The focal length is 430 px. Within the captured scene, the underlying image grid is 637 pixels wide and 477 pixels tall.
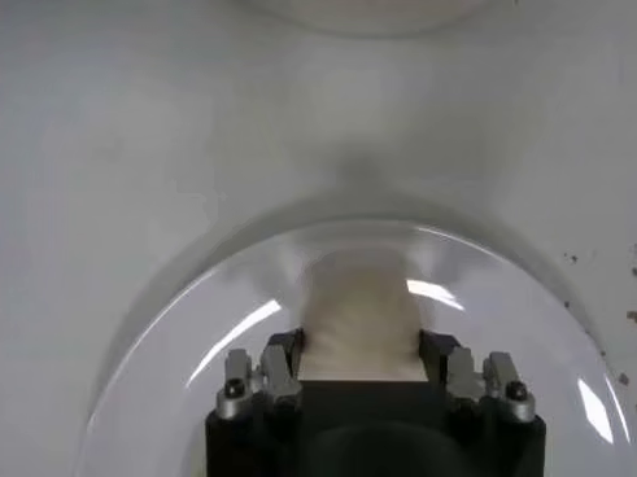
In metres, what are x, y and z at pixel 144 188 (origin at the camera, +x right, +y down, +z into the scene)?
(-0.105, -0.030, 0.263)

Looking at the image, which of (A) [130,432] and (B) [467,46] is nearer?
(A) [130,432]

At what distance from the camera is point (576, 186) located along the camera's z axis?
270 mm

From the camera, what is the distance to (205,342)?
24.3 cm

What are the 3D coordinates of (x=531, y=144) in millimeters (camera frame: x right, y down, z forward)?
(140, -62, 271)

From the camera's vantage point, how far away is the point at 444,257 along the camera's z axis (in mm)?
247

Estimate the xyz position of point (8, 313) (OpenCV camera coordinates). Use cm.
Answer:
(-18.1, 4.4, 25.6)

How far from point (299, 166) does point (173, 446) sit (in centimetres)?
17.9

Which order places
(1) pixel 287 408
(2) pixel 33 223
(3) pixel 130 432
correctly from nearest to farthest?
(1) pixel 287 408 → (3) pixel 130 432 → (2) pixel 33 223

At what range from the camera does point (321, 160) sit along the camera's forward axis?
0.875 ft

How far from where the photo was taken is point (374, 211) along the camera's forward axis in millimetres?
266

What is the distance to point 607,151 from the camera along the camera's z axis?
0.893 ft

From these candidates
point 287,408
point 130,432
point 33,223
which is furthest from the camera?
point 33,223

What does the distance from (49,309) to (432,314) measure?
0.23m

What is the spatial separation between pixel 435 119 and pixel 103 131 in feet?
0.68

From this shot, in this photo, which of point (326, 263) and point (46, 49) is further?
point (46, 49)

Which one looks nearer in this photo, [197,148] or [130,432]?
[130,432]

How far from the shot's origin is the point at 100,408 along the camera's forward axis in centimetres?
23.1

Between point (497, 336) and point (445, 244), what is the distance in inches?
2.64

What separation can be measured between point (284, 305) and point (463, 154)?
148mm

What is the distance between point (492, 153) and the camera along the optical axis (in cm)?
27.0

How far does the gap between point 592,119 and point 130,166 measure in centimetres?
30.0

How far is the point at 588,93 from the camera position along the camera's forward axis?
0.27 m
